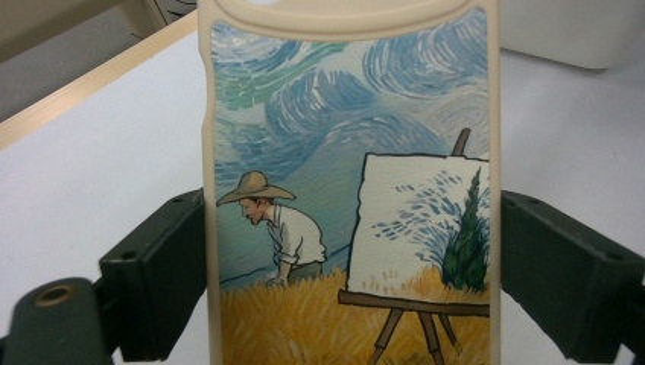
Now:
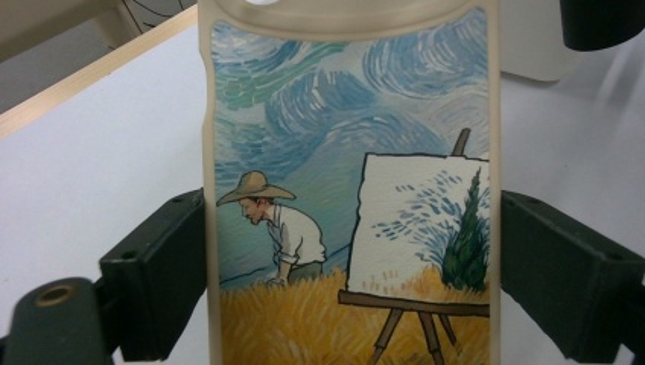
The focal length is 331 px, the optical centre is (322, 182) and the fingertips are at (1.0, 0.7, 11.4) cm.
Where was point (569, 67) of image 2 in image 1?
[621, 55]
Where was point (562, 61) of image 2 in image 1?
[610, 48]
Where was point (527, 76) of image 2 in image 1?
[572, 64]
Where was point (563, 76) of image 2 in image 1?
[612, 64]
